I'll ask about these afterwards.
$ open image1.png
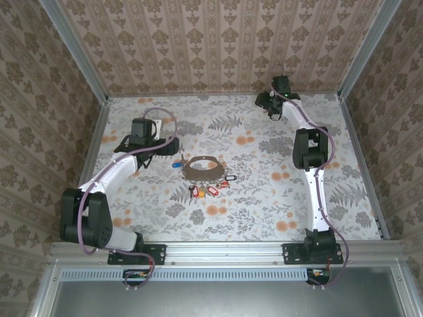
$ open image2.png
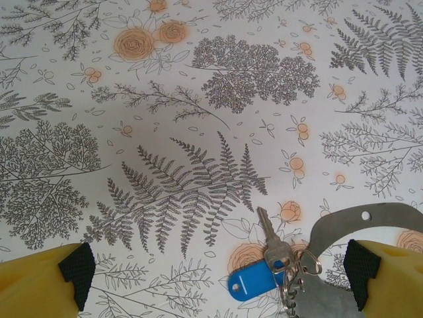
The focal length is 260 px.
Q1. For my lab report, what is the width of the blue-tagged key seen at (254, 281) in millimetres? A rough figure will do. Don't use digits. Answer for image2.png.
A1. twenty-three millimetres

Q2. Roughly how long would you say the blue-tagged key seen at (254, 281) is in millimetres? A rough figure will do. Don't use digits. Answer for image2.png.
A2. thirty-seven millimetres

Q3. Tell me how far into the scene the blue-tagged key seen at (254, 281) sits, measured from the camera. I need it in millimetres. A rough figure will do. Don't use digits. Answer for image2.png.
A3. two hundred three millimetres

